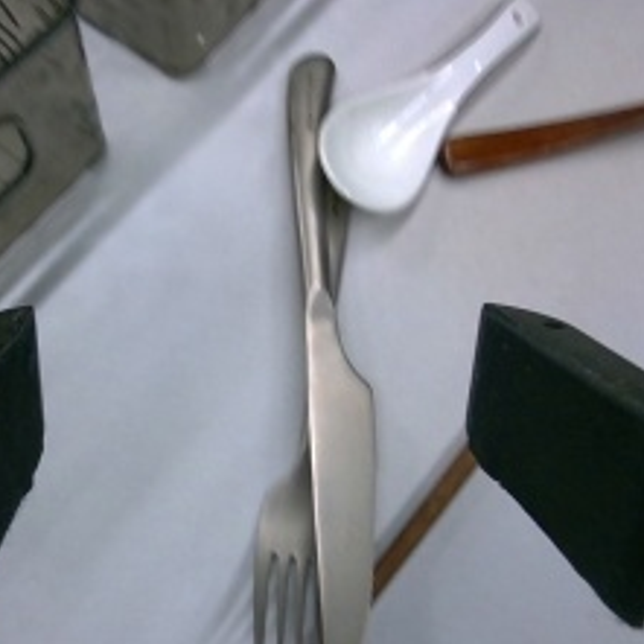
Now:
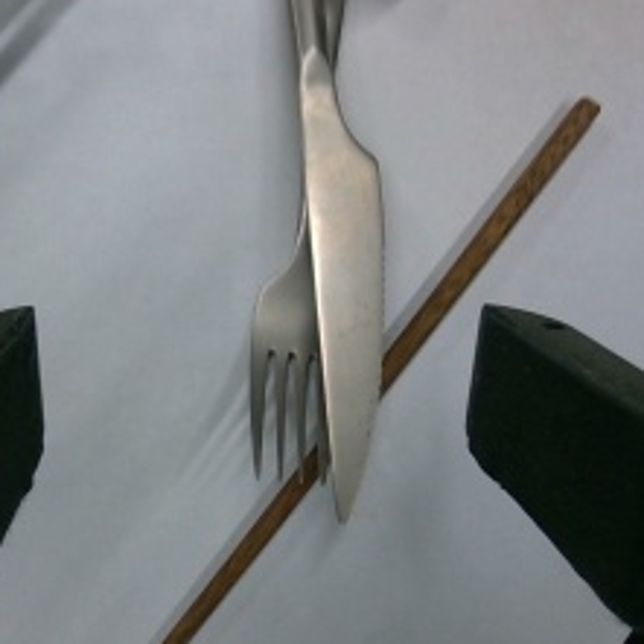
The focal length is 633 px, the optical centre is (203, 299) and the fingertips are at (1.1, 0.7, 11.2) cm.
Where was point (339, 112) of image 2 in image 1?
[339, 341]
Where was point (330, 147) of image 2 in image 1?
[330, 374]
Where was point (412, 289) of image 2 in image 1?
[401, 500]
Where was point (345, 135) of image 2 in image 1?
[343, 363]
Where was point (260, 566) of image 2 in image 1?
out of view
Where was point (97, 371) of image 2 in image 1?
[117, 565]
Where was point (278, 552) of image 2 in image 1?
out of view
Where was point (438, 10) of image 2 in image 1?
[427, 247]
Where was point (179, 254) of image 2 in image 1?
[194, 458]
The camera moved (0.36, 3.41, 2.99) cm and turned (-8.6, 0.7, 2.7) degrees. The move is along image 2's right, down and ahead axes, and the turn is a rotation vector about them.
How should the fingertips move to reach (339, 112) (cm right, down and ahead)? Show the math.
In image 1: (339, 341)
Lens distortion: small
With the camera's turn undone = (339, 341) rotated by (8.6, -0.7, -2.7) degrees = (331, 240)
Shift in y = 240 - 112 = 128 px
Pixels from centre = 240 - 299 = -59 px
Depth = (focal length × move down - pixels from centre × move ahead) / shift = (633 × 3.41 - (-59) × 2.99) / 128 = (2158.53 - (-176.41)) / 128 = 2334.94 / 128 = 18.2 cm
Right of the camera = (x - centre x) × depth / focal length = (339 - 203) × 18.2 / 633 = 3.9 cm
Down from the camera = (y - centre y) × depth / focal length = (112 - 299) × 18.2 / 633 = -5.4 cm
Offset = (right, down, depth) - fingertips = (3.9, -5.4, 18.2) - (1.1, 0.7, 11.2) = (2.8, -6.1, 7.0) cm
Between the fingers? no
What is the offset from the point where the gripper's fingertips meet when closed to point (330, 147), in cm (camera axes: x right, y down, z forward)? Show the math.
In image 1: (330, 374)
Lens distortion: small
With the camera's turn undone = (330, 374) rotated by (8.6, -0.7, -2.7) degrees = (322, 273)
Shift in y = 273 - 147 = 126 px
Pixels from centre = 273 - 299 = -26 px
Depth = (focal length × move down - pixels from centre × move ahead) / shift = (633 × 3.41 - (-26) × 2.99) / 126 = (2158.53 - (-77.74)) / 126 = 2236.27 / 126 = 17.7 cm
Right of the camera = (x - centre x) × depth / focal length = (330 - 203) × 17.7 / 633 = 3.6 cm
Down from the camera = (y - centre y) × depth / focal length = (147 - 299) × 17.7 / 633 = -4.3 cm
Offset = (right, down, depth) - fingertips = (3.6, -4.3, 17.7) - (1.1, 0.7, 11.2) = (2.5, -5.0, 6.5) cm
Between the fingers? no
